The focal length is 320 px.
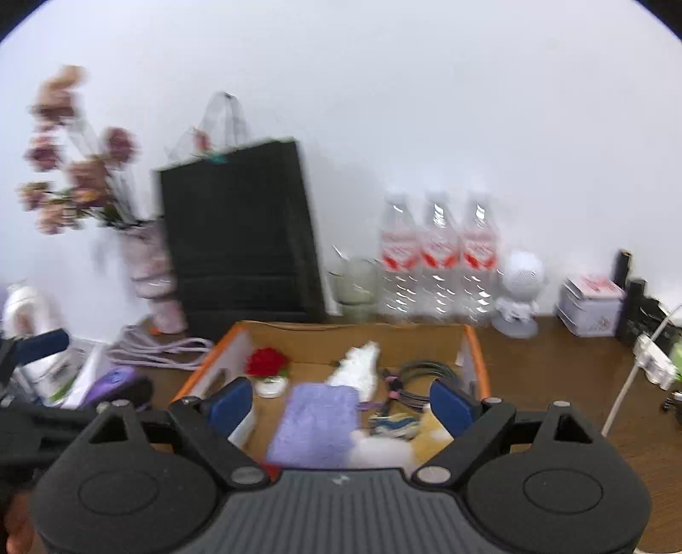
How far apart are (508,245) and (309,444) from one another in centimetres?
41.9

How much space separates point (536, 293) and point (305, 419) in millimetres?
379

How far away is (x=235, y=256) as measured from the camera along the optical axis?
462 mm

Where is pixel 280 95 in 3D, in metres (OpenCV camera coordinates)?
(-0.101, -0.341, 0.420)

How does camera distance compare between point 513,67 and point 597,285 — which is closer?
point 513,67

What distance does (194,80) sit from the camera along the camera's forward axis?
0.421 m

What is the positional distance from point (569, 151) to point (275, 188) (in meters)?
0.455

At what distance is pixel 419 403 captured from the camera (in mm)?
349

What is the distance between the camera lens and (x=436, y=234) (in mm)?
449

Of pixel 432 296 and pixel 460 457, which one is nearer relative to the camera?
pixel 460 457

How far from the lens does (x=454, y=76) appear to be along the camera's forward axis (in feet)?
1.156

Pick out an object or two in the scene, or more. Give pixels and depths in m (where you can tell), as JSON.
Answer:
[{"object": "lilac cable", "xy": [158, 350]}, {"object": "glass cup", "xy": [356, 286]}, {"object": "black cable", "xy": [419, 370]}, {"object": "tin", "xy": [590, 305], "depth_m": 0.399}, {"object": "purple pouch", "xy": [316, 422], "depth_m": 0.335}, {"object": "white crumpled tissue", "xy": [356, 371], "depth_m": 0.389}]

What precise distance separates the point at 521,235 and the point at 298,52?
1.523 feet

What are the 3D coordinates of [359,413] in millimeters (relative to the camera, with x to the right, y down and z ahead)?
(18, 121, 349)

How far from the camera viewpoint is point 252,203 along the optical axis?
0.420 m

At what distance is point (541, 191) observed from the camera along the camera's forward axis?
0.405m

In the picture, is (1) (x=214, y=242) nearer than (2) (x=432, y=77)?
No

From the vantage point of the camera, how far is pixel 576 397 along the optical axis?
31.9cm
